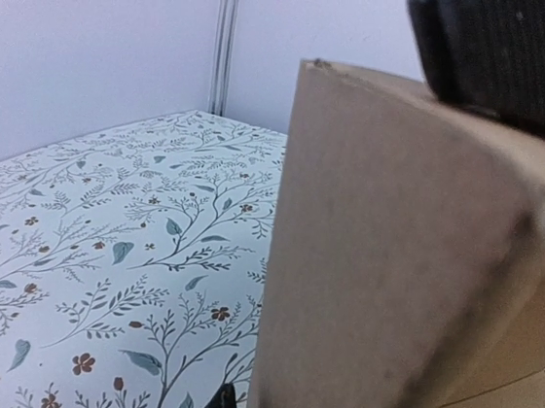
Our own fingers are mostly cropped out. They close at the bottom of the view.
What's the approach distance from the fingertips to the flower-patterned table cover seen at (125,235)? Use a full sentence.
Ignoring sideways offset, the flower-patterned table cover is ahead of the fingertips along the approach axis by 7.9 in.
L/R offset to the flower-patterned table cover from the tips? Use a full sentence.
For the fingers to line up with the flower-patterned table cover, the hand should shift 6.1 in to the left.
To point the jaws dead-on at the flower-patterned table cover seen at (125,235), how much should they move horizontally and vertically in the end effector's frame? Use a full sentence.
The alignment correction needed for the flower-patterned table cover seen at (125,235) in the gripper's own frame is 6.1 in to the left and 1.7 in down.
